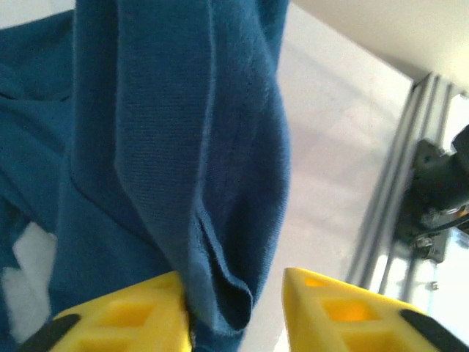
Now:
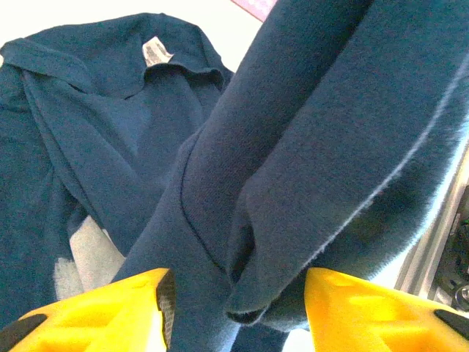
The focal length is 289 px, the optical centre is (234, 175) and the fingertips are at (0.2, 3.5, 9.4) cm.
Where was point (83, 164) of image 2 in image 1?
[21, 172]
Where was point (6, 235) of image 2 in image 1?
out of view
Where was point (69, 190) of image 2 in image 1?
[8, 199]
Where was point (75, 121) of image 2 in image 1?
[9, 129]
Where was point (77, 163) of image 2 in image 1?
[14, 171]
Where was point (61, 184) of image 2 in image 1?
[0, 195]
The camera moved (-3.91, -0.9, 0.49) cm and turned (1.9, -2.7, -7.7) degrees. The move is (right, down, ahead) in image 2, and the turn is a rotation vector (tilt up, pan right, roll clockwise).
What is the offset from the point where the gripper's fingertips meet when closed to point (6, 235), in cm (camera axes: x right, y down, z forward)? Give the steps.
Same point in image 1: out of view, so can't triangulate
Depth by eye ≈ 22.3 cm
Right of the camera ≈ -17.8 cm
Down from the camera ≈ 4.6 cm
From the fingertips = (right, down, depth) − fingertips = (-17.8, 4.6, 22.3) − (0.2, 3.5, 9.4) = (-18.0, 1.1, 12.9) cm
Between the fingers? no
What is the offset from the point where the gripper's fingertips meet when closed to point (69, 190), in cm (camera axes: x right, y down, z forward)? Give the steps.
Same point in image 1: (8, 199)
Lens distortion: small
With the camera's turn undone = (8, 199) rotated by (-1.9, 2.7, 7.7) degrees = (27, 179)
Disparity in x = 27 − 69 = -42 px
Pixels from centre = 27 − 234 = -207 px
Depth = (focal length × move right − pixels from centre × move ahead) / disparity = (289 × (-3.91) − (-207) × 0.49) / (-42) = (-1129.99 − (-101.43)) / (-42) = -1028.56 / (-42) = 24.5 cm
Right of the camera = (x − centre x) × depth / focal length = (69 − 234) × 24.5 / 289 = -14.0 cm
Down from the camera = (y − centre y) × depth / focal length = (190 − 175) × 24.5 / 289 = 1.3 cm
From the fingertips = (right, down, depth) − fingertips = (-14.0, 1.3, 24.5) − (0.2, 3.5, 9.4) = (-14.2, -2.2, 15.1) cm
Between the fingers? no
